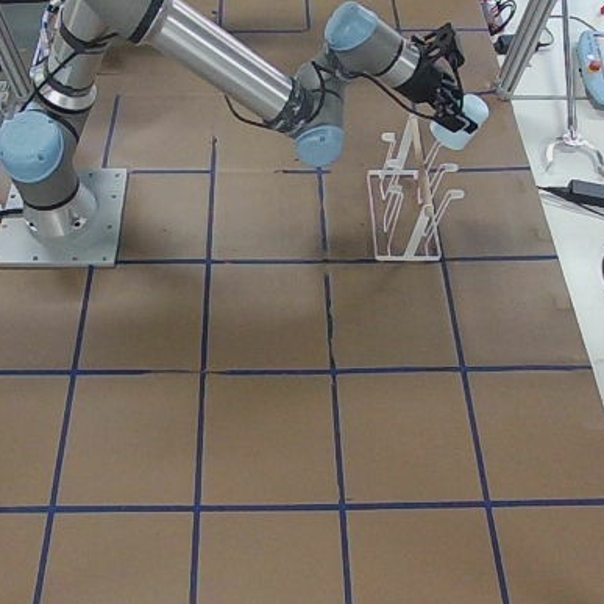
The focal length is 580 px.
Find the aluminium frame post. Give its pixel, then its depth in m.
(534, 17), 1.219 m
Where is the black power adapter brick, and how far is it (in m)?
(592, 192), 1.326 m
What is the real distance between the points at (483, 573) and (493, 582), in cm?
1.9
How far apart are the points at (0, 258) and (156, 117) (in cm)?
49.0
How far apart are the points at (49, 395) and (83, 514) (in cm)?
22.1
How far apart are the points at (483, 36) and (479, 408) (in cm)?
102.7
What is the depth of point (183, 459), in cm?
98.3
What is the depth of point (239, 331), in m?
1.10
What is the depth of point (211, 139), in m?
1.35
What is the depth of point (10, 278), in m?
1.16
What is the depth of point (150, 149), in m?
1.33
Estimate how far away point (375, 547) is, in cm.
91.2
